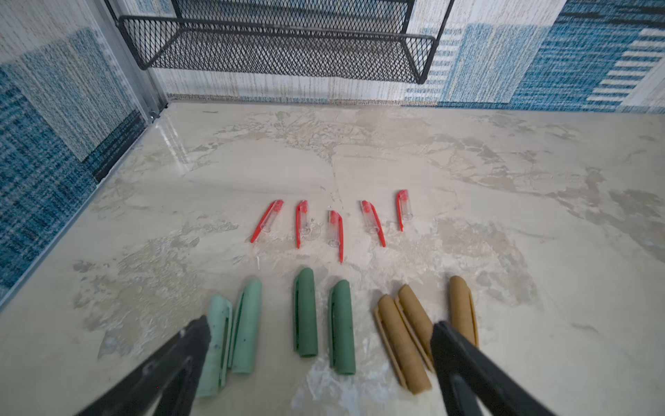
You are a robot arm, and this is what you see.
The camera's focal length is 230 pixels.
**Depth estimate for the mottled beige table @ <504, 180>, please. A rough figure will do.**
0.28 m

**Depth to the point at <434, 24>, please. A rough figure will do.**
0.35 m

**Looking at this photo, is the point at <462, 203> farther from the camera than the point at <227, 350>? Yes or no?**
yes

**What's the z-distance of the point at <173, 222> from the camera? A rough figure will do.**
0.23 m

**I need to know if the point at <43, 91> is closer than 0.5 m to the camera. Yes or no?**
yes

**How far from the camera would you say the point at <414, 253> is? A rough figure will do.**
0.21 m

